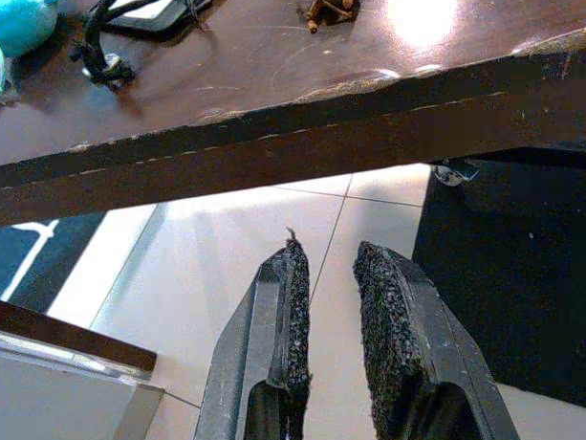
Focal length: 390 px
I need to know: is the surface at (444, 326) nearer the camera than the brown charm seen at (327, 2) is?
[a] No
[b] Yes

b

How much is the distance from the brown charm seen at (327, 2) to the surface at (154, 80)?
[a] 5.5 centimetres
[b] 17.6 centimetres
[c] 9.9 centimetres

c

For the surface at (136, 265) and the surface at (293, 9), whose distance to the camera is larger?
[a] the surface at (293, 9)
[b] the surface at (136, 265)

b

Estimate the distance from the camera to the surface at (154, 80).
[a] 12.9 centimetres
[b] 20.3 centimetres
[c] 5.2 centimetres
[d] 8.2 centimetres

b

